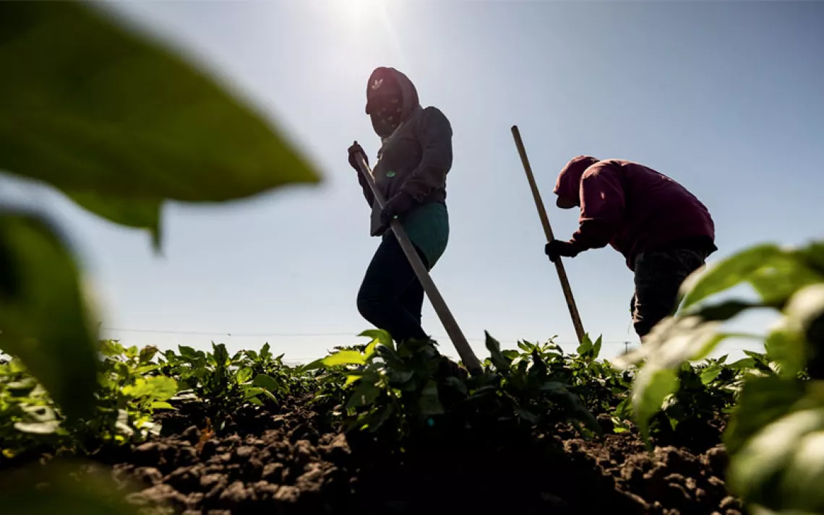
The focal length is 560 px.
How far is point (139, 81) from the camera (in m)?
0.583
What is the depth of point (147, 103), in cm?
58.7
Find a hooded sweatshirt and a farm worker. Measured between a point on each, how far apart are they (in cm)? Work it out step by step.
Hooded sweatshirt: at (413, 167), depth ~ 254.2 cm
Farm worker: at (405, 200), depth ~ 231.1 cm
Offset across the image ~ 17.9 cm
Depth offset = 254.2 - 231.1 = 23.1 cm
Distance = sqrt(offset across the image**2 + depth offset**2) = sqrt(17.9**2 + 23.1**2) = 29.2 cm
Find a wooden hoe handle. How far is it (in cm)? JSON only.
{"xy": [426, 280], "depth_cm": 205.0}
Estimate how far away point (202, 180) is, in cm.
59.9
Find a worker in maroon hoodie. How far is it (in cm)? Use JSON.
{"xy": [637, 228], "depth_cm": 251.8}
